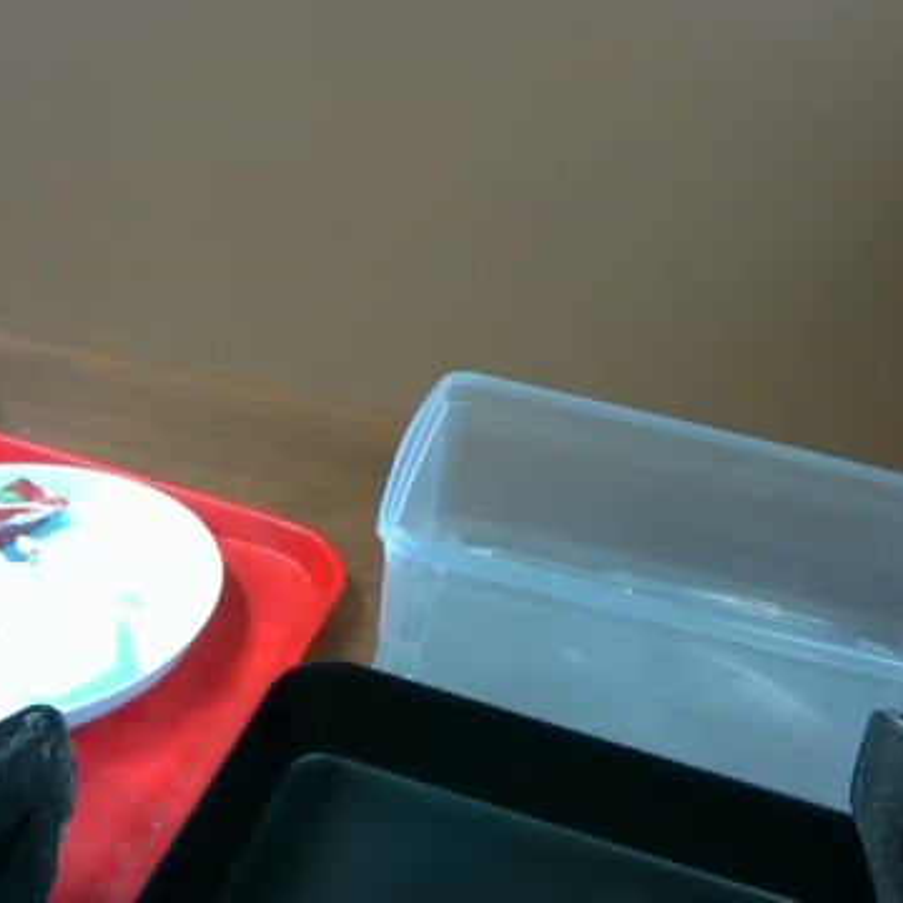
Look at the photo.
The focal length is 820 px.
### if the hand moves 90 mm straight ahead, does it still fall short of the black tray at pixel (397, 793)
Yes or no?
Yes

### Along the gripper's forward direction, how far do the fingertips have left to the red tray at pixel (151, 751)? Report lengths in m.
0.159 m

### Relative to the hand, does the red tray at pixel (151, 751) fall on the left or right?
Left

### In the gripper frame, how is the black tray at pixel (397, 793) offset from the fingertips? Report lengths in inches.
Left: 1.0 in, then down: 7.0 in, then forward: 6.2 in

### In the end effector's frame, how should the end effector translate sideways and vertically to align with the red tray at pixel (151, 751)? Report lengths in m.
Left: 0.119 m, then down: 0.160 m

